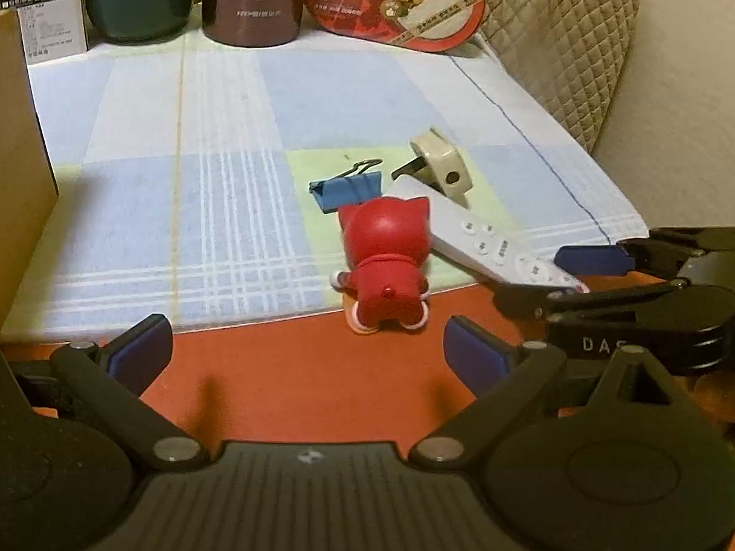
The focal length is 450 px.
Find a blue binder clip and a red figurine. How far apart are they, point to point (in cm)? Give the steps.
Blue binder clip: at (349, 188), depth ≈ 27.5 cm
Red figurine: at (386, 231), depth ≈ 21.9 cm
Gap in the image plane ≈ 2.7 cm
Depth gap = 27.5 - 21.9 = 5.6 cm
Straight-line distance = √(gap in the image plane² + depth gap²) = √(2.7² + 5.6²) = 6.2 cm
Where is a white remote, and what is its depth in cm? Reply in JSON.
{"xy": [467, 239], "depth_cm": 24.8}
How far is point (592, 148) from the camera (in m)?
0.84
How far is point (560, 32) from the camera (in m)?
0.60
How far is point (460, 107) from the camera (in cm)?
39.9
